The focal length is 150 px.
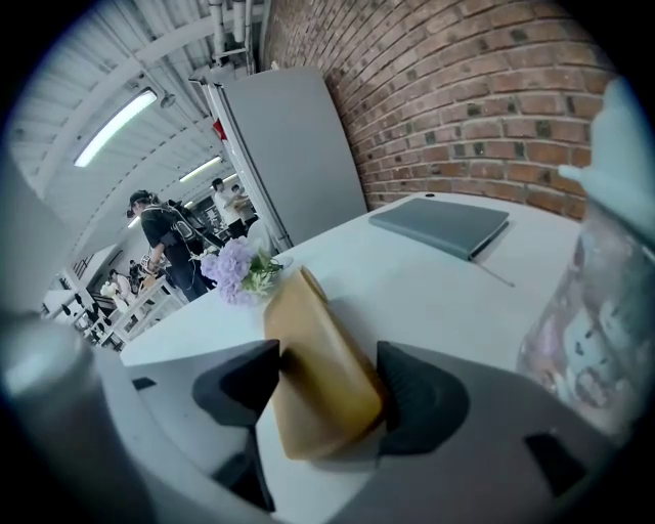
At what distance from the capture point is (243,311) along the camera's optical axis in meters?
0.219

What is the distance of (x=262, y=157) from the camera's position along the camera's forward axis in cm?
58.3

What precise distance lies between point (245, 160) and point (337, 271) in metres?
0.700

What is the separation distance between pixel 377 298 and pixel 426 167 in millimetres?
618

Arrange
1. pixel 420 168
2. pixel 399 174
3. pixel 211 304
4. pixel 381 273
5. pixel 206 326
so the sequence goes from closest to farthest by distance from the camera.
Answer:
1. pixel 381 273
2. pixel 206 326
3. pixel 211 304
4. pixel 420 168
5. pixel 399 174

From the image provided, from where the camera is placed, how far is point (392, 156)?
0.589 m

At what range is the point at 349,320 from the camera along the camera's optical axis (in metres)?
0.147

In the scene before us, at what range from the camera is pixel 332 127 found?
2.075 feet

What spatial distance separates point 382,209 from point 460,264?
0.290 meters

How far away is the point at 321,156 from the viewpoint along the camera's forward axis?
0.677 meters

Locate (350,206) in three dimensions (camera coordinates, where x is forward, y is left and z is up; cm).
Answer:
(83.7, -11.4, 34.0)

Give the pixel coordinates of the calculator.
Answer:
(308, 339)

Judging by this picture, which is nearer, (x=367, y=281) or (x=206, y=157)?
(x=367, y=281)

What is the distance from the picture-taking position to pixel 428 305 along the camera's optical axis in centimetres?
12.7

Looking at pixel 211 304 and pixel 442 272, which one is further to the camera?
pixel 211 304

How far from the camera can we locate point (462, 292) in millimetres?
121

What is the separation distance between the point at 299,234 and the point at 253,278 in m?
0.628

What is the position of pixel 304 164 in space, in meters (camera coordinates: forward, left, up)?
(0.664, 0.125, 0.494)
